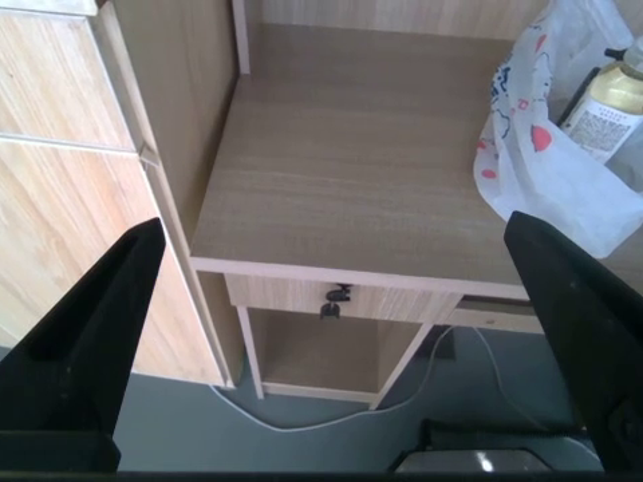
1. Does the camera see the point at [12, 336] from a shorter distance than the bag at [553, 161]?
no
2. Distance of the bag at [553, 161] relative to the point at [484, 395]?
approx. 801 millimeters
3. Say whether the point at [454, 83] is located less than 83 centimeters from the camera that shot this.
yes
